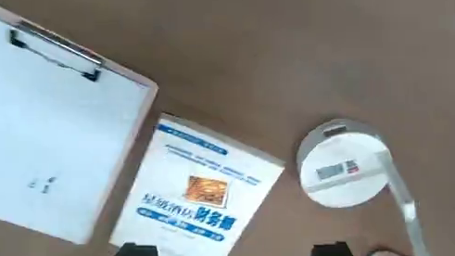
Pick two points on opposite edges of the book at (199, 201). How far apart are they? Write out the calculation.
True size ≈ 16.9 cm
Opposite edges: (136, 176), (249, 221)
Size in the image = √((249 - 136)² + (221 - 176)²) = 122 px
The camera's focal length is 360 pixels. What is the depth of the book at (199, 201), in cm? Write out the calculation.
Distance from the camera = focal length × true size / size in the image = 360 × 16.9 / 122 = 49.9 cm
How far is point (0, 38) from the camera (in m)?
0.380
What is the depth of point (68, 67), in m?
0.399
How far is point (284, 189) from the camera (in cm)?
51.2
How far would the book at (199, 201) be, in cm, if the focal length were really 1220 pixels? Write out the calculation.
Distance from the camera = focal length × true size / size in the image = 1220 × 16.9 / 122 = 169.0 cm
